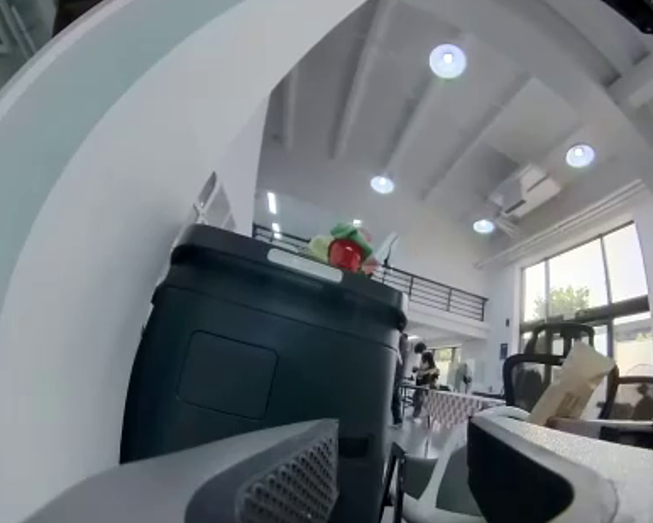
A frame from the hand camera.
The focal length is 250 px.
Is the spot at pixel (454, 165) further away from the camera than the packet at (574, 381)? yes
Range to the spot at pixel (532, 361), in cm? 74.0
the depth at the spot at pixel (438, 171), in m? 5.472
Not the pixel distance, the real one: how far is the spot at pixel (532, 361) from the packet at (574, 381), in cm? 87.4
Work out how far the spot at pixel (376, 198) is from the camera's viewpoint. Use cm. 636.4
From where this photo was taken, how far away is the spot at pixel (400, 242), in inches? 249.1
